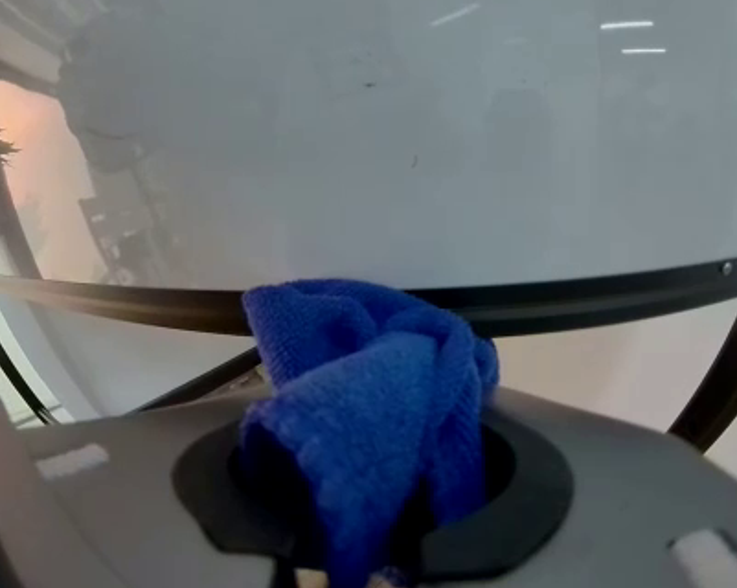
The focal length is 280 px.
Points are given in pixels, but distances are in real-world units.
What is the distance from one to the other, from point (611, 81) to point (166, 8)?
0.153 m

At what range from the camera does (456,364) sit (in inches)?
3.20

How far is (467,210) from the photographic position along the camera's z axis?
0.080m

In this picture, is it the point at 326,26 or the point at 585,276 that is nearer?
the point at 326,26

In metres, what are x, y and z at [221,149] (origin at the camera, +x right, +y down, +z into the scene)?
(-0.051, -0.047, 0.080)

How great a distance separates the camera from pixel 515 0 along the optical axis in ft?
0.144

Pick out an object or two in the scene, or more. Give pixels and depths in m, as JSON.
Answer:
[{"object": "bunched cloth", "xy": [377, 408], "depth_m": 0.067}]

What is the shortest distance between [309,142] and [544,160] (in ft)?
0.240

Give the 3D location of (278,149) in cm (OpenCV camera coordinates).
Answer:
(-2.9, -4.5, 7.8)

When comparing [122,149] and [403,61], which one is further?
[122,149]

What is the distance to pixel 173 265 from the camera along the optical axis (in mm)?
107

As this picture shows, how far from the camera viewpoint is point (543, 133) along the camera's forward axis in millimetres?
64

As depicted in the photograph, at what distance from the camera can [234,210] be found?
0.298 feet

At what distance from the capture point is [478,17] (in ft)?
0.161

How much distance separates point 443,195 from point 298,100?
0.054 m

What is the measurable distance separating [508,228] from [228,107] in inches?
3.96

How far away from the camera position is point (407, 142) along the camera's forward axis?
0.236 feet

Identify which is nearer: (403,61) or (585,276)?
(403,61)
